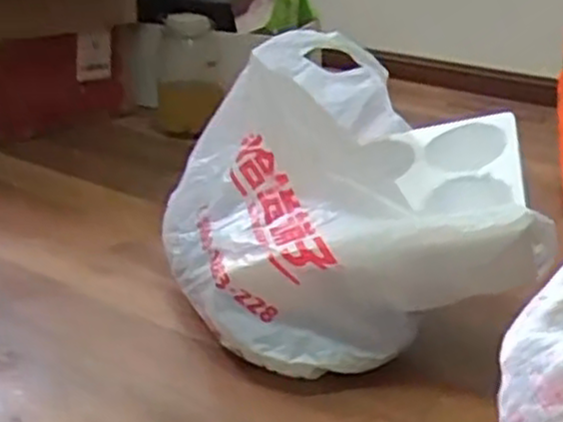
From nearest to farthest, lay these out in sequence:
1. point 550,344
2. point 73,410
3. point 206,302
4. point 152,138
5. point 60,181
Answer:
point 550,344 < point 73,410 < point 206,302 < point 60,181 < point 152,138

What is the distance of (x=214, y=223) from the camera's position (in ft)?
3.341

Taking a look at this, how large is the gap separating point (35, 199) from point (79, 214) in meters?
0.094

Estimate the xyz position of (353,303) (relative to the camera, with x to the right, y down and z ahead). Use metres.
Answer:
(0.084, 0.108, 0.915)

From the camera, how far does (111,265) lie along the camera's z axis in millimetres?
1158

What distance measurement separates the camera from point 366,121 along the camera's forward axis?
3.554 feet

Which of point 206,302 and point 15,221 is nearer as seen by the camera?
point 206,302

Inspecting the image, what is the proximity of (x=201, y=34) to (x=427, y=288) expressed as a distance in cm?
99.0

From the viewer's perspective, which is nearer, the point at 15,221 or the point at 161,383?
the point at 161,383

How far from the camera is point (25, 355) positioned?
0.961 meters

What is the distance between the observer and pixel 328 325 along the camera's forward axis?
92.7 cm

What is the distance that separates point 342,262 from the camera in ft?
2.937

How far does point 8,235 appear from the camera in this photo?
126.7cm

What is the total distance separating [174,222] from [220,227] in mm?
130

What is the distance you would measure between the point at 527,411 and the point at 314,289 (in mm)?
705

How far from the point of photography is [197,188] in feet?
3.606

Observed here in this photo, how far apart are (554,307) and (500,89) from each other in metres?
2.355

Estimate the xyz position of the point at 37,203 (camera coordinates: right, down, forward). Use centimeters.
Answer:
(-41.0, -1.4, 136.9)

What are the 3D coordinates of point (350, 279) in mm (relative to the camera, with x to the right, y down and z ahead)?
(80, 79, 903)

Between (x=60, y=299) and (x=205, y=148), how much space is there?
277 mm

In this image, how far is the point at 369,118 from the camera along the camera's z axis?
1.084 m

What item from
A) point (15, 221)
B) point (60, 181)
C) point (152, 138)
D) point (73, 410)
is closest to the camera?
point (73, 410)

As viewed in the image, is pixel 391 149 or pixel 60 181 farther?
pixel 60 181
